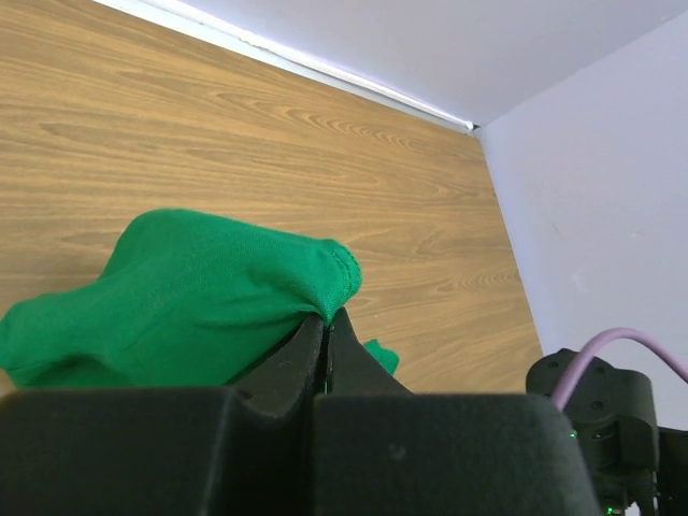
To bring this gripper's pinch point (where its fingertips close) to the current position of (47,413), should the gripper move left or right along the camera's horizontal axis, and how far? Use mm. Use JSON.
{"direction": "left", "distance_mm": 18}

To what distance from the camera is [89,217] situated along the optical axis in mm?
332

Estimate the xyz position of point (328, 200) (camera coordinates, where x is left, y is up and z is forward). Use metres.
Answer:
(0.023, 0.078, 0.518)

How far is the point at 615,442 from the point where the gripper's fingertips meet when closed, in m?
0.21

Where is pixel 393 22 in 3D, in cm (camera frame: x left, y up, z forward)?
(-6.2, 32.2, 55.6)

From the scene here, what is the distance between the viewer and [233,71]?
0.47 meters

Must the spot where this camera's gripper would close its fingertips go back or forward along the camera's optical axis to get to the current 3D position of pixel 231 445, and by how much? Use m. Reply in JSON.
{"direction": "back", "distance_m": 0.111}

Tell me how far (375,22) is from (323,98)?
0.12m

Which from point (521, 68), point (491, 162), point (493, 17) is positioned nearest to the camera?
point (493, 17)

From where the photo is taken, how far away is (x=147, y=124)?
38.7cm

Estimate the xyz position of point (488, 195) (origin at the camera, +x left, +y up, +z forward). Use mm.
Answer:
(-279, 136, 828)

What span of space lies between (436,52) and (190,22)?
359mm

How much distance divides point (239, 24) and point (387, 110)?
10.26 inches

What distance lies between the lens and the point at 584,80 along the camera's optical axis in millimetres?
756

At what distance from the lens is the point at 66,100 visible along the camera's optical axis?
34.4 centimetres

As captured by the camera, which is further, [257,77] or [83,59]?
[257,77]

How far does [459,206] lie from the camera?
73.3 cm

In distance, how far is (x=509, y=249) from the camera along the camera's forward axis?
817 millimetres

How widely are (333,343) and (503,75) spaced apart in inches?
30.31

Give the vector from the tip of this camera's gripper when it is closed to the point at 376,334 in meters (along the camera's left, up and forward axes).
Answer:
(-0.041, -0.069, 0.359)

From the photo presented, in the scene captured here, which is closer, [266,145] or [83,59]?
[83,59]

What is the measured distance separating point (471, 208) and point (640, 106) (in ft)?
1.04

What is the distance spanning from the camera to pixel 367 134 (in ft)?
2.01

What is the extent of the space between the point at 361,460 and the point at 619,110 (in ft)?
2.88

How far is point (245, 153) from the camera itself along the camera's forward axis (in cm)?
45.4

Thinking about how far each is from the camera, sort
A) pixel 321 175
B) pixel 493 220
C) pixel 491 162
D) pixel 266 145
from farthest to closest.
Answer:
pixel 491 162
pixel 493 220
pixel 321 175
pixel 266 145

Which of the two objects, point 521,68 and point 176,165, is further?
point 521,68
